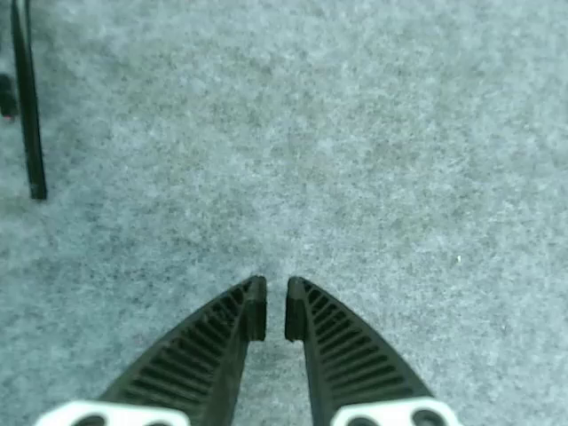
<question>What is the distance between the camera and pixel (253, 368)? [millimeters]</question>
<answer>Estimated at 129 millimetres.</answer>
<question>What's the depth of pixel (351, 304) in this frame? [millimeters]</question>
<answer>Approximately 135 millimetres.</answer>
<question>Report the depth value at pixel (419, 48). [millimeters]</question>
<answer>Maybe 146 millimetres.</answer>
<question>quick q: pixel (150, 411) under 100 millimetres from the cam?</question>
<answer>Yes</answer>
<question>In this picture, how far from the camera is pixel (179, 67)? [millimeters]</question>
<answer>Its depth is about 141 millimetres.</answer>
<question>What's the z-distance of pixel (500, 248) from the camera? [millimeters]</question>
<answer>Roughly 139 millimetres from the viewpoint.</answer>
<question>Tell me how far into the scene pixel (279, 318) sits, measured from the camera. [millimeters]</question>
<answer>The depth is 132 millimetres.</answer>
